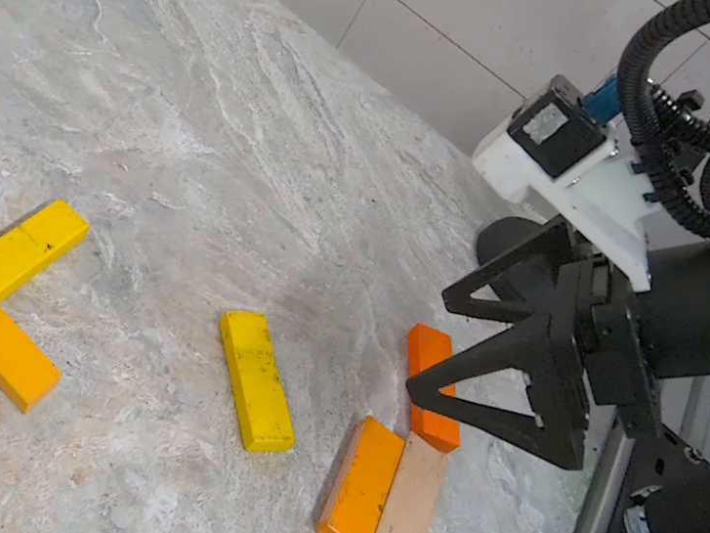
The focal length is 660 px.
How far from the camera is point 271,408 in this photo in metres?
0.414

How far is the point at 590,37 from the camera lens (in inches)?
29.04

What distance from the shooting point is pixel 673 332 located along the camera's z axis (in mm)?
345

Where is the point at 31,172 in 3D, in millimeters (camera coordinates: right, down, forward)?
(-227, -64, 426)

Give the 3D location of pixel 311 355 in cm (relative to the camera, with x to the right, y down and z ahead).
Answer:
(-3.4, 5.9, 47.4)

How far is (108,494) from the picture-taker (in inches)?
13.20

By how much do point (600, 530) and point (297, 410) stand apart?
22.9 cm

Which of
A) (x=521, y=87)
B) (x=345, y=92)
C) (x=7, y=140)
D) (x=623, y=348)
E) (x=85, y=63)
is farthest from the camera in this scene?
(x=521, y=87)

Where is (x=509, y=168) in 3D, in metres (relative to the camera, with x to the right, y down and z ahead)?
(0.065, -0.043, 0.352)

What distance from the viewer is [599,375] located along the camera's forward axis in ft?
1.131

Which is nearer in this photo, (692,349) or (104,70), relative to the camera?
(692,349)

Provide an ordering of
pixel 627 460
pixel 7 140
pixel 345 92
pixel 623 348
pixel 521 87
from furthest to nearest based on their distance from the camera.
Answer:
1. pixel 521 87
2. pixel 345 92
3. pixel 627 460
4. pixel 7 140
5. pixel 623 348

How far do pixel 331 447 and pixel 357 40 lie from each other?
508mm

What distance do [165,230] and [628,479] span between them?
37.7cm

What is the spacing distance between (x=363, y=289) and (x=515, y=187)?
20.6 centimetres

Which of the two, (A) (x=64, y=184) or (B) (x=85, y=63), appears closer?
(A) (x=64, y=184)

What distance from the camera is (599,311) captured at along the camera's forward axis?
34.2 cm

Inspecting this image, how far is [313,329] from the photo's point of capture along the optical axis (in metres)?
0.488

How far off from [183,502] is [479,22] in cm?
57.7

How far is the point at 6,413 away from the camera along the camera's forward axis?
324 mm

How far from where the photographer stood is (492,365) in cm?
37.0

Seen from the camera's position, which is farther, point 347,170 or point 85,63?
point 347,170

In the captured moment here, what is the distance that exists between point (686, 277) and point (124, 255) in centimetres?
30.2
